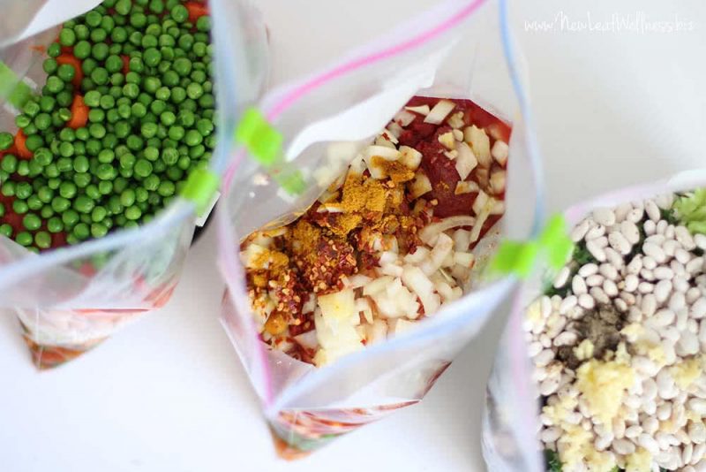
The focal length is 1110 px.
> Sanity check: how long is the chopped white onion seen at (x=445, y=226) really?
Approximately 1.0 in
